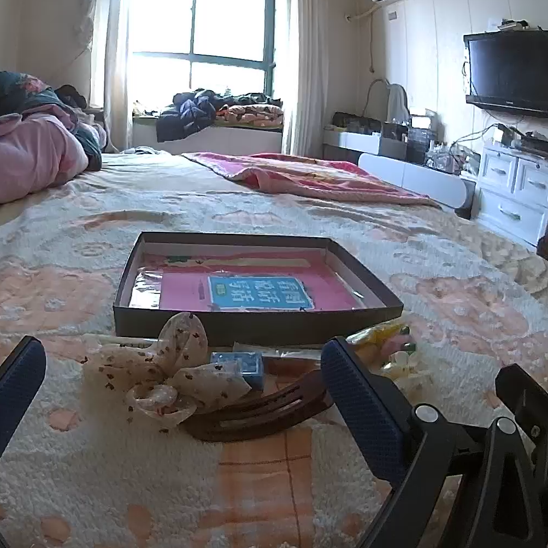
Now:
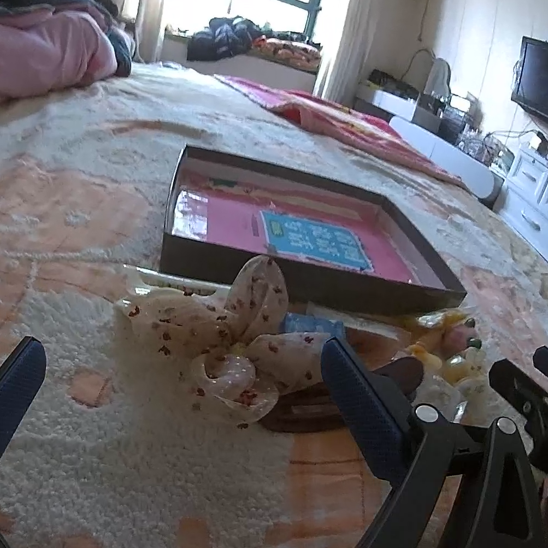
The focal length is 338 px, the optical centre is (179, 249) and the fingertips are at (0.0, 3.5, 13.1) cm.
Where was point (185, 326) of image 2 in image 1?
[123, 368]
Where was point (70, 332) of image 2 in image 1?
[48, 384]
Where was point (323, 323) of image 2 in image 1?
[242, 356]
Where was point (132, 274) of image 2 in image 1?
[91, 339]
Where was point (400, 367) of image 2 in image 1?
[308, 382]
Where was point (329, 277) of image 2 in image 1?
[263, 320]
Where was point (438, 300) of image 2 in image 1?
[372, 318]
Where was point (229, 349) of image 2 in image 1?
[161, 382]
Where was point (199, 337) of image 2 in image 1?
[134, 374]
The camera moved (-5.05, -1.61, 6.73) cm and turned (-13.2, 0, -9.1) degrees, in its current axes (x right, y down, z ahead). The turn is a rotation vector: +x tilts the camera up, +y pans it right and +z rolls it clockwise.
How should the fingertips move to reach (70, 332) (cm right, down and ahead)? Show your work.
Same point in image 1: (48, 384)
Lens distortion: too large to triangulate
Estimated depth: about 18.6 cm
Right of the camera: about -6.4 cm
Down from the camera: about 4.9 cm
From the fingertips = (right, down, depth) - fingertips = (-6.4, 4.9, 18.6) - (0.0, 3.5, 13.1) = (-6.4, 1.4, 5.5) cm
Between the fingers? no
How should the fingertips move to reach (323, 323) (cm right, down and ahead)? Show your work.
Same point in image 1: (242, 356)
Lens distortion: too large to triangulate
Estimated depth: about 19.6 cm
Right of the camera: about 9.1 cm
Down from the camera: about 4.7 cm
From the fingertips = (right, down, depth) - fingertips = (9.1, 4.7, 19.6) - (0.0, 3.5, 13.1) = (9.1, 1.2, 6.5) cm
Between the fingers? no
